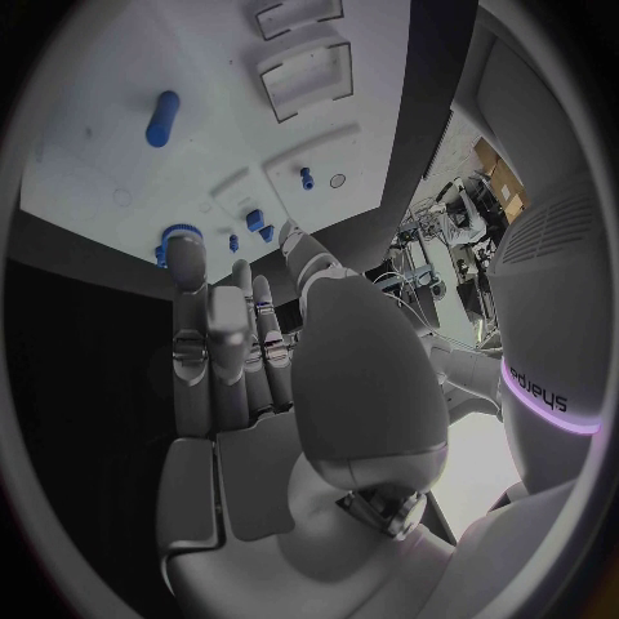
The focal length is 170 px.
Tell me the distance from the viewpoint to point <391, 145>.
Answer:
17cm.
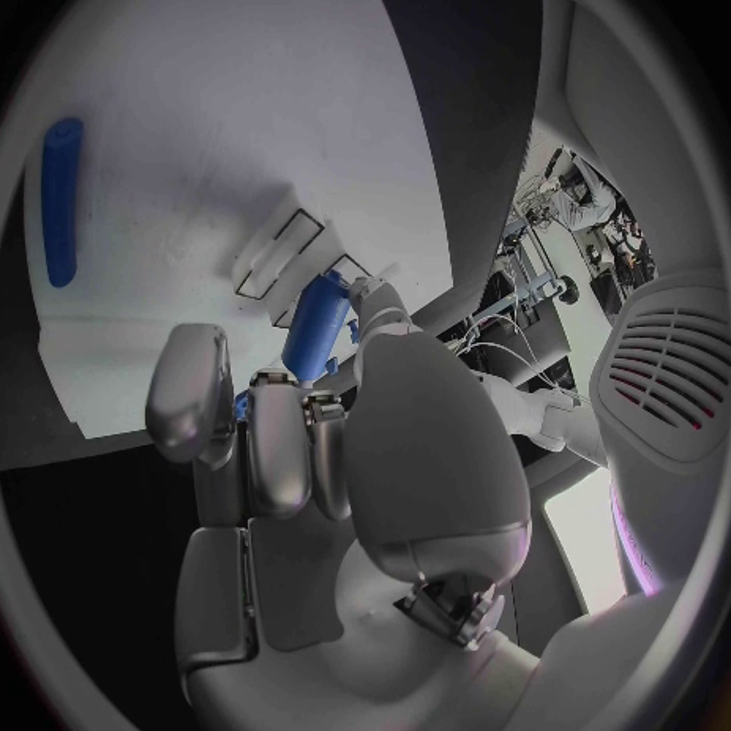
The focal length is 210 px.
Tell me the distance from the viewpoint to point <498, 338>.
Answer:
138cm.
